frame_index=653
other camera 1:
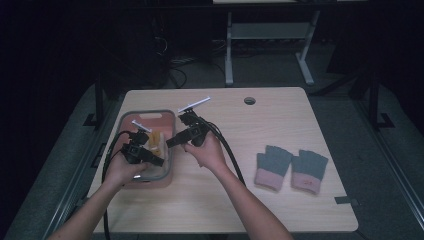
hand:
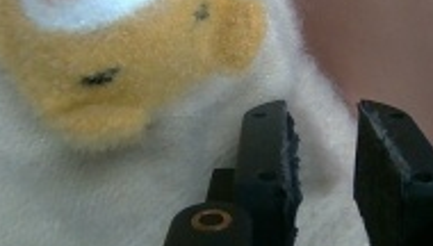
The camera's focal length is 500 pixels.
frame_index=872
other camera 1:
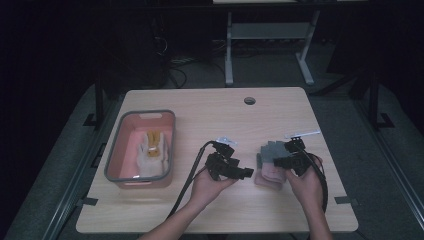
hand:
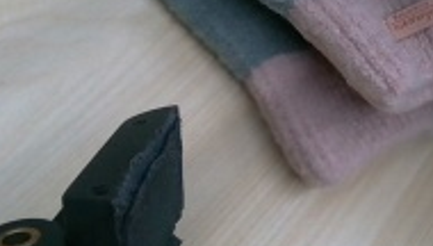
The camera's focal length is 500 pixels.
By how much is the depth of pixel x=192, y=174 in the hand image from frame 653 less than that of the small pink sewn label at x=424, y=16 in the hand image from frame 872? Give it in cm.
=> 7.7
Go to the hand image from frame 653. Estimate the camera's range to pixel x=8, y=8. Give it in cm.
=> 7.9
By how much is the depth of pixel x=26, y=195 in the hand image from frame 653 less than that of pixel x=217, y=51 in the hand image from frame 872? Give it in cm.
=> 11.3
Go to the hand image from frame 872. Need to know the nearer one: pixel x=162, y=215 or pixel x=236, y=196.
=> pixel x=162, y=215
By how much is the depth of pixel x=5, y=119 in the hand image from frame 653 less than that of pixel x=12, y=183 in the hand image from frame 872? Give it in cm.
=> 8.0
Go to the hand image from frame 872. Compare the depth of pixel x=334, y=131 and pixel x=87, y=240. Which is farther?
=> pixel x=334, y=131
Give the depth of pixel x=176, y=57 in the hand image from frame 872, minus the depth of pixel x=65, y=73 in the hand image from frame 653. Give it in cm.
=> 11.8
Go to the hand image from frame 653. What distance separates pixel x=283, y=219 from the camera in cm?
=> 7.4
